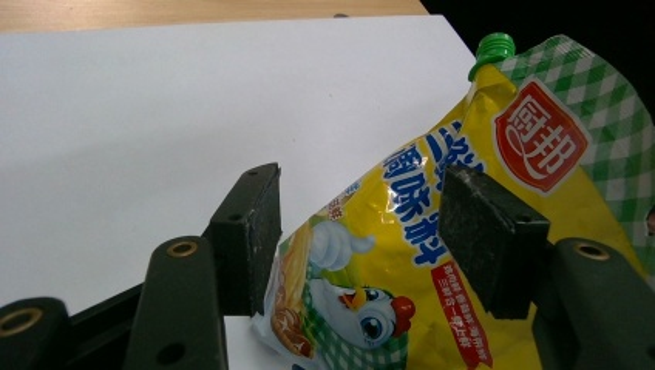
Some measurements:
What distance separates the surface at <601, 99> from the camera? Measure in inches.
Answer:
It's roughly 4.0 in from the lens.
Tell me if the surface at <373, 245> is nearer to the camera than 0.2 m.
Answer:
Yes.
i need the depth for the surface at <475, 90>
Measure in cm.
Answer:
Looks like 15.6 cm.
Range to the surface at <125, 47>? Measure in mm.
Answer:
246 mm, roughly.
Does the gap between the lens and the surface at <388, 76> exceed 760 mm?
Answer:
No.
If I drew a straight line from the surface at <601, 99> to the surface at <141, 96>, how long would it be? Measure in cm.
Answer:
The distance is about 25.7 cm.
